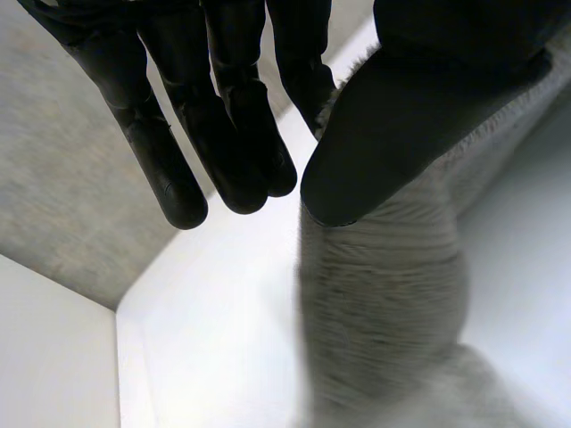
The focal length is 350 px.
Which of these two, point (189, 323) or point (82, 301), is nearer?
point (189, 323)

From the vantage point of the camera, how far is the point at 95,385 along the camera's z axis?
20.34 inches

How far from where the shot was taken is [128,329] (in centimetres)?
63.7

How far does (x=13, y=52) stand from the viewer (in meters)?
0.557

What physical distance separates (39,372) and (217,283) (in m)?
0.263

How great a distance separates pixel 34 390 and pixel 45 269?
0.965 feet

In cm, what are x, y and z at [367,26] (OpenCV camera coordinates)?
(18.3, -43.4, 79.0)

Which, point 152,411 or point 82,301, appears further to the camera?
point 82,301

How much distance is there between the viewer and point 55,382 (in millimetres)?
478

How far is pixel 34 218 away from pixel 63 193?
7.0 cm

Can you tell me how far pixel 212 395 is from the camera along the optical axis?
0.389 metres

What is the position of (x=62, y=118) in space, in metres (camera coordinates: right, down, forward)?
(-0.395, -0.174, 0.611)

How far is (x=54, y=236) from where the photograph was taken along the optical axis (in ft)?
2.174

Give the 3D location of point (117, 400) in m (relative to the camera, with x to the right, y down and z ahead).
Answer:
(-0.251, 0.274, 0.516)

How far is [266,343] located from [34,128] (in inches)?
21.62

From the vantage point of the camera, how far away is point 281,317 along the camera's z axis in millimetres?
394

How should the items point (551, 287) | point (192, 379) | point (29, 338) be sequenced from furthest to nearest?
point (29, 338) → point (192, 379) → point (551, 287)

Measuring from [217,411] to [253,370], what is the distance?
5.8cm

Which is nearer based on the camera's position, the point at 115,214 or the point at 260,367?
the point at 260,367

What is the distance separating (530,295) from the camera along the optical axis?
0.240 meters

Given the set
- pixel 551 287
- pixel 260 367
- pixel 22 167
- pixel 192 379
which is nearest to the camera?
pixel 551 287

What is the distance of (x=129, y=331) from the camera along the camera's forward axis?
0.629 meters

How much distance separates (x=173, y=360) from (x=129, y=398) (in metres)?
0.094
